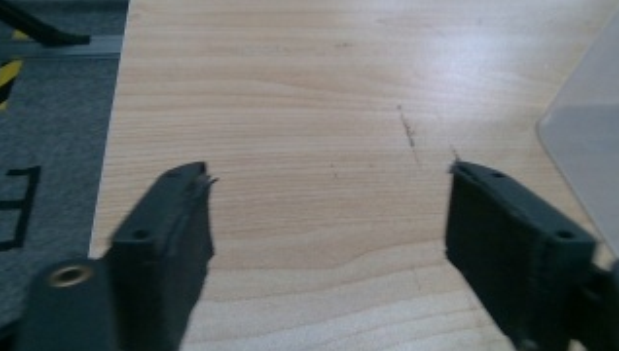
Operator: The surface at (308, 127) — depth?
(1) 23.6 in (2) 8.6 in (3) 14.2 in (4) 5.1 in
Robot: 2
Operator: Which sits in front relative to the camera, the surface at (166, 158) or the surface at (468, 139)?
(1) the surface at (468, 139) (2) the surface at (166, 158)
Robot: 2
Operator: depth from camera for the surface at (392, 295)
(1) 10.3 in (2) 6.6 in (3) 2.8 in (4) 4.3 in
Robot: 2
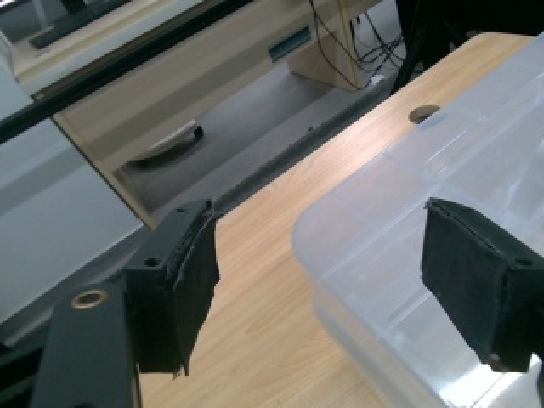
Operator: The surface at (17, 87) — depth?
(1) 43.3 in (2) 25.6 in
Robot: 1
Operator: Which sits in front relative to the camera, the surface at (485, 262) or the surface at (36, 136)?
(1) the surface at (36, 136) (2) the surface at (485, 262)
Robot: 2
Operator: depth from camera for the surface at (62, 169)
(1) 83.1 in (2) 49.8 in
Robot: 2
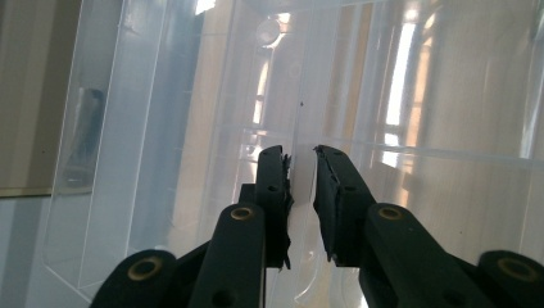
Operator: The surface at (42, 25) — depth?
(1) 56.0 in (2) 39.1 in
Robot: 2
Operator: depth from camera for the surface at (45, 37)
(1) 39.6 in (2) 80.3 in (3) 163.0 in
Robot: 1
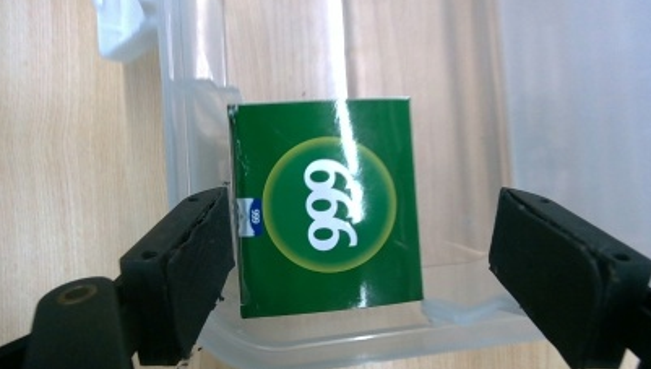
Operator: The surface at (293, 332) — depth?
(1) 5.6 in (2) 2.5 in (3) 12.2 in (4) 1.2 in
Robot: 1
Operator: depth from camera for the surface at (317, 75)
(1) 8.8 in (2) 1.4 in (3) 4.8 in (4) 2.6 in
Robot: 1
